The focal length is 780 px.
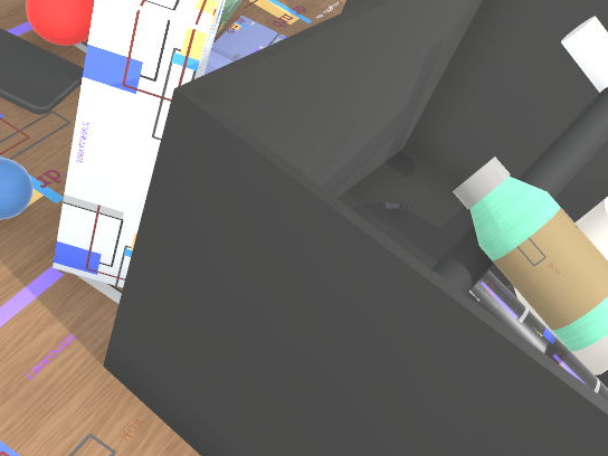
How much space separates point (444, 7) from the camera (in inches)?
23.01

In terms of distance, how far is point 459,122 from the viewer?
2.371ft

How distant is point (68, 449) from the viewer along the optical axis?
447mm

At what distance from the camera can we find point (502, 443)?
1.080 feet

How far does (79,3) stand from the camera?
677 millimetres

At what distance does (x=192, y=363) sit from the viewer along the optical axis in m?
0.43

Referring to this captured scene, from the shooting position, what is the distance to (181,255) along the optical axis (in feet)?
1.30

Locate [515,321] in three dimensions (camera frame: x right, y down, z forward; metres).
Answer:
(0.125, 0.055, 0.464)

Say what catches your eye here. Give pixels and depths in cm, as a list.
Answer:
- box [132, 101]: 43.4 cm
- hammer [583, 136]: 50.5 cm
- bottle [547, 257]: 41.3 cm

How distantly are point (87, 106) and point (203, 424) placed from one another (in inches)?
7.67

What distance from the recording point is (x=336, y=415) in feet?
1.25

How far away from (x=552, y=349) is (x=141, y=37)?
29.4 cm

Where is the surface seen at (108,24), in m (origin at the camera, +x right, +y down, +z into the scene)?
(-0.101, -0.106, 0.403)

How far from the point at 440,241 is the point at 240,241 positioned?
1.154ft
